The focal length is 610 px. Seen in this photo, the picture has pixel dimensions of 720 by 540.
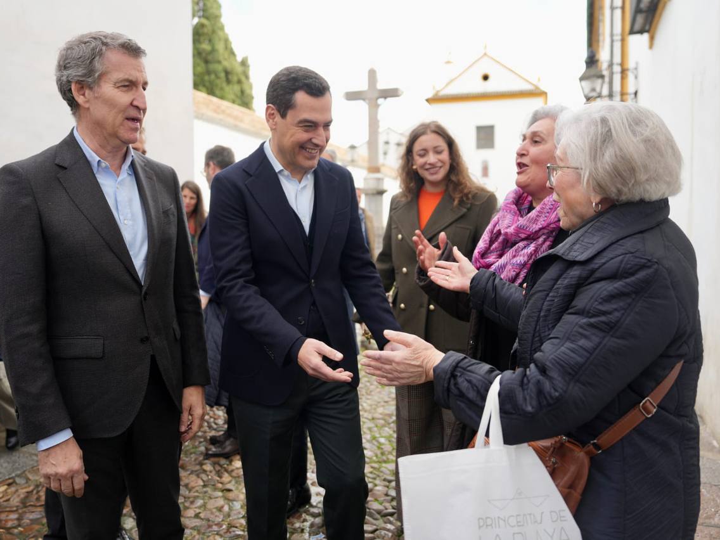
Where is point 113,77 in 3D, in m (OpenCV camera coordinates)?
(-0.86, -0.67, 2.12)

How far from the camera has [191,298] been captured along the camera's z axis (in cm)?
256

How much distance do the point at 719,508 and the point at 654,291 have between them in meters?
2.81

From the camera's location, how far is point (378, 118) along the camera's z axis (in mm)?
11765

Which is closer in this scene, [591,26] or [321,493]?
[321,493]

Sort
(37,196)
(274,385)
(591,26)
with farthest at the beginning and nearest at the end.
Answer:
(591,26), (274,385), (37,196)

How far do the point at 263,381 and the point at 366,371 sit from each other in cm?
53

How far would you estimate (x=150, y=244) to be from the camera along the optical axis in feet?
7.32

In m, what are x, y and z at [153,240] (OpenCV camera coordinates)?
(-0.76, -0.11, 2.24)

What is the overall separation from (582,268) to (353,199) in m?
1.43

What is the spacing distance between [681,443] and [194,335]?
5.88ft

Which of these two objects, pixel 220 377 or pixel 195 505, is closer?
pixel 220 377

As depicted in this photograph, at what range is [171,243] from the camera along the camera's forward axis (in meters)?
2.37

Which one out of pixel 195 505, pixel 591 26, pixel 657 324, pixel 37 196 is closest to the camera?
pixel 657 324

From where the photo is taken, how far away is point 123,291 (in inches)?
84.7

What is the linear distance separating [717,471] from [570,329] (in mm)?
3290

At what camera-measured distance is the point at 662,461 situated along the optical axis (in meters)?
1.66

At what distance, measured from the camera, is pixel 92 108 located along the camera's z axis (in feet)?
6.99

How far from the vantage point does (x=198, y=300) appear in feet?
8.47

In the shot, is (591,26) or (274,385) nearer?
(274,385)

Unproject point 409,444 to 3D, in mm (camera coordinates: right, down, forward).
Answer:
(246, 875, 3075)

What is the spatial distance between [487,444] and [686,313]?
0.64 metres

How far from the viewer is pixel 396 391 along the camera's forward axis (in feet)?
10.3
